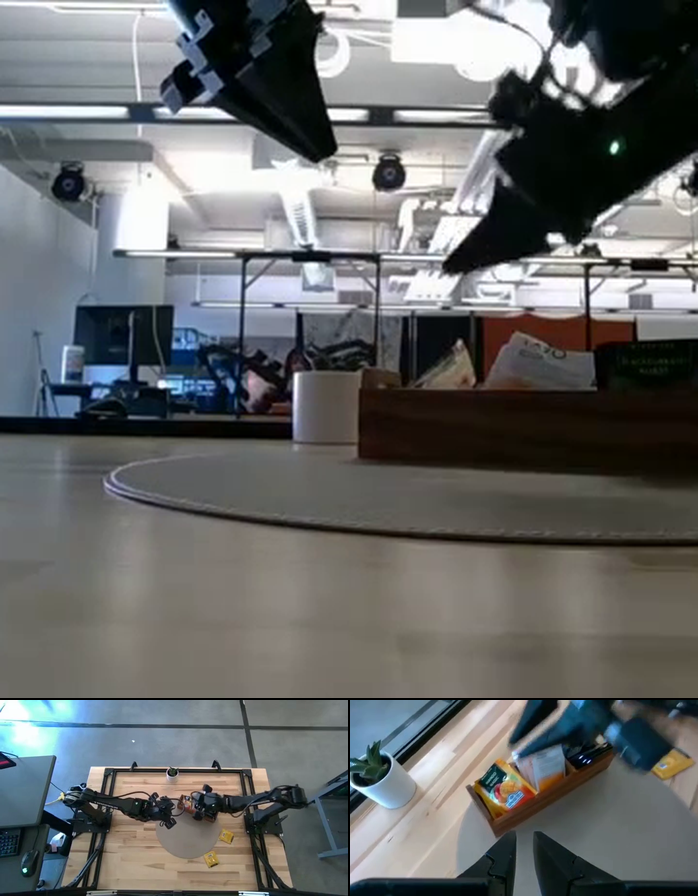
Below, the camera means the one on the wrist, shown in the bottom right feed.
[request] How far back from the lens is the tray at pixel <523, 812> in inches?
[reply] 11.8
